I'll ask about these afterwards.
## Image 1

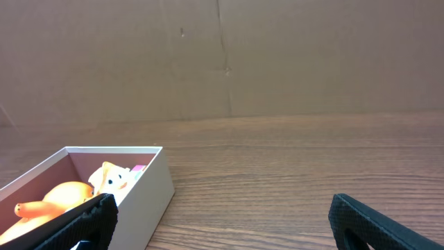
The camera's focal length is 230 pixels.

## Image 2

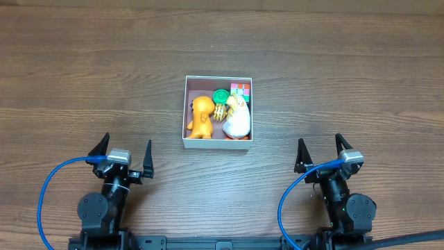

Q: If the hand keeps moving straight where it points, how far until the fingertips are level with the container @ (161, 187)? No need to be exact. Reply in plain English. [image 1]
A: The along-axis distance from the fingertips to the container @ (161, 187) works out to 19 centimetres.
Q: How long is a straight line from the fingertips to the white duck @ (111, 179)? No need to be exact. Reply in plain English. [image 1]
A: The gap between the jaw tips and the white duck @ (111, 179) is about 25 centimetres.
